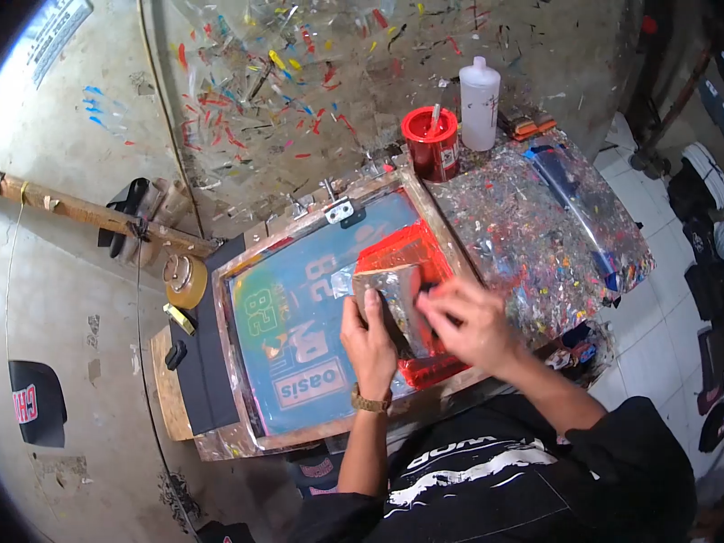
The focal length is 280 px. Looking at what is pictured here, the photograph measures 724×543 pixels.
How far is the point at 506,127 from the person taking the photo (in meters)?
0.570

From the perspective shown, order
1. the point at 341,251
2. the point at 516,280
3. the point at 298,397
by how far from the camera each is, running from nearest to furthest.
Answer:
the point at 516,280 → the point at 298,397 → the point at 341,251

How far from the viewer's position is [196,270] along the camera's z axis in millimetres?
693

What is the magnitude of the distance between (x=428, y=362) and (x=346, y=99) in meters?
0.547

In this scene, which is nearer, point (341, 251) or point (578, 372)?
point (341, 251)

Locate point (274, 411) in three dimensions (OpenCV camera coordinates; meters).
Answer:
(-0.195, 0.303, 0.536)

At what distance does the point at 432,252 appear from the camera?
539 millimetres

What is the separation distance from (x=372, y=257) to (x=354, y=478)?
0.416 metres

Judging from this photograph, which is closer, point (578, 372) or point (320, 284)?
point (320, 284)

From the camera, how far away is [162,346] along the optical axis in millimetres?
727

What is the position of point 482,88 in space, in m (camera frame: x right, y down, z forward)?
(0.225, -0.356, 0.417)

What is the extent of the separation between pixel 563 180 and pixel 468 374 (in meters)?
0.474

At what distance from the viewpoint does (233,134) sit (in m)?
0.495

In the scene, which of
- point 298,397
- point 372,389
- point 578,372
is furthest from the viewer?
point 578,372

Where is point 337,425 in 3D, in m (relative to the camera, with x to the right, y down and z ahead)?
(-0.047, 0.273, 0.443)

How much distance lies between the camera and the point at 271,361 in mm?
570

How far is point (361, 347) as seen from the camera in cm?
32.9

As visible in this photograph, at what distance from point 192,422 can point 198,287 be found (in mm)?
390

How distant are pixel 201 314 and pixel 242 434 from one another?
0.344m

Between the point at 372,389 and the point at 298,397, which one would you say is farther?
the point at 298,397

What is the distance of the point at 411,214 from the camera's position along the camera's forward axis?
22.94 inches

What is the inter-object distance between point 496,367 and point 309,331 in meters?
0.389

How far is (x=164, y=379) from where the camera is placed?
680 mm
